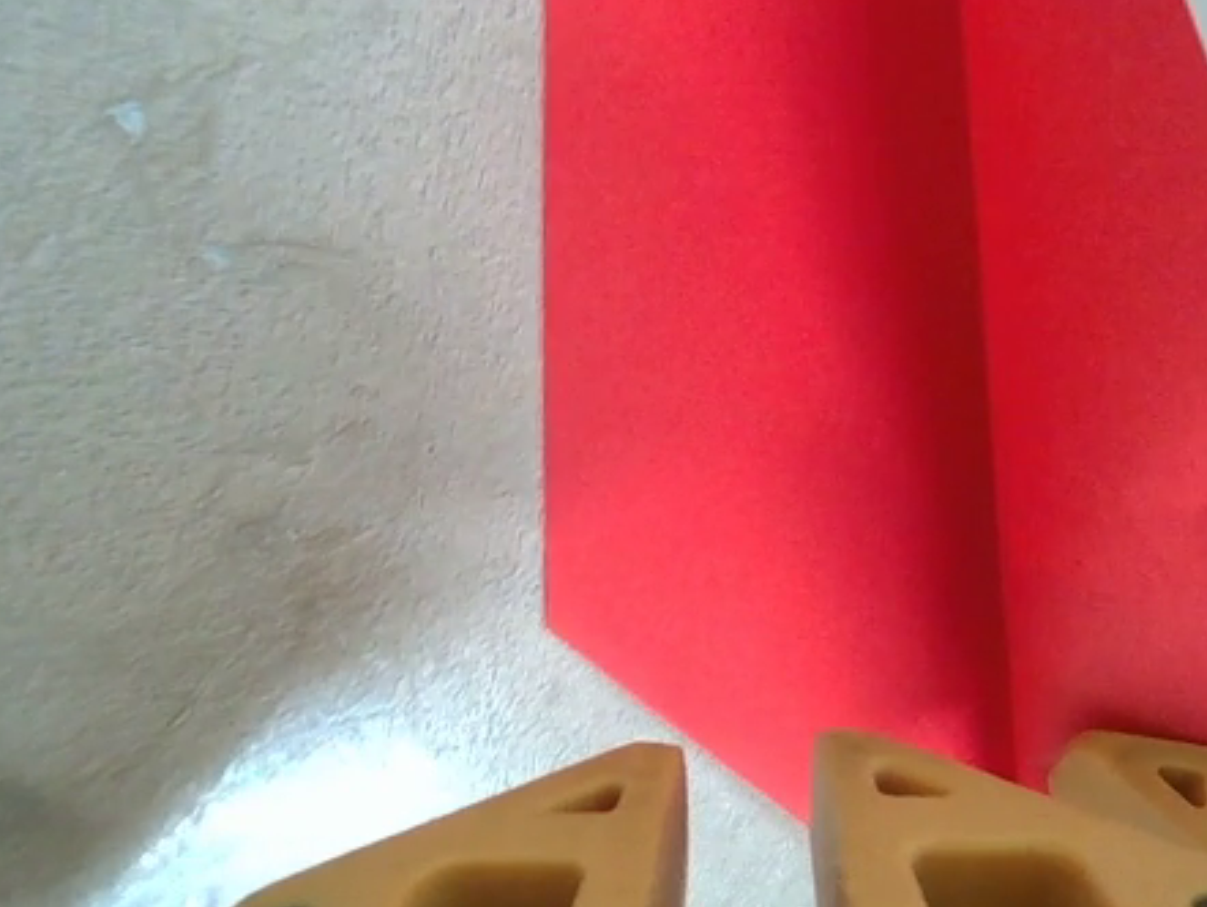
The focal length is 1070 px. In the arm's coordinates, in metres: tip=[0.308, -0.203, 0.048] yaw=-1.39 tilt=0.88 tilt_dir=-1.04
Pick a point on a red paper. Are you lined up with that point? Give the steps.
Red paper: pixel (776, 329)
Spot straight below the gripper: (514, 670)
Offset right in the picture ≈ 0.037 m
Offset up in the picture ≈ 0.034 m
Picture right, in the arm's axes = (cos(yaw), sin(yaw)) = (cos(-1.39), sin(-1.39)) = (0.180, -0.984)
Picture up, in the arm's axes = (-sin(yaw), cos(yaw)) = (0.984, 0.180)
Move = offset right * picture right + offset up * picture up = 0.037 * (0.180, -0.984) + 0.034 * (0.984, 0.180) = (0.040, -0.030) m
Target = tip + move = (0.308, -0.203) + (0.040, -0.030) = (0.348, -0.233) m
Length of the move = sqrt(0.040^2 + (-0.030)^2) = 0.050 m
Lined up (within 0.02 m)? 0.050 >= 0.02, so no
